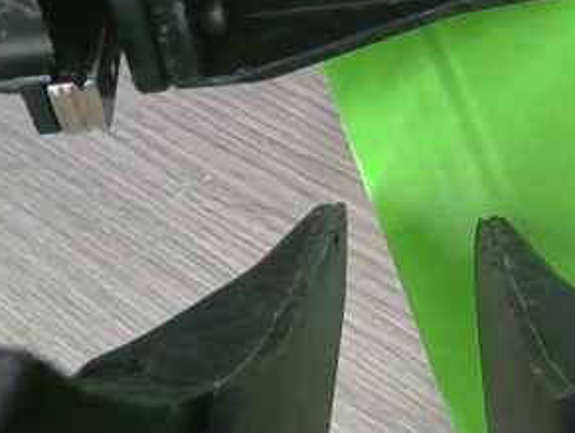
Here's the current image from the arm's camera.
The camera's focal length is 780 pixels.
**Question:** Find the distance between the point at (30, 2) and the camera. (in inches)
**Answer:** Approx. 4.2 in

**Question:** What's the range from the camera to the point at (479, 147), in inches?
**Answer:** Approx. 6.3 in

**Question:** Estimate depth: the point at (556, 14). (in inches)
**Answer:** Approx. 6.0 in

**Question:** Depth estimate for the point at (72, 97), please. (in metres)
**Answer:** Approx. 0.112 m

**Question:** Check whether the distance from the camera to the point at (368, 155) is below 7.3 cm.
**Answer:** No

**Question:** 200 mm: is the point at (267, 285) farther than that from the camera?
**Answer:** No

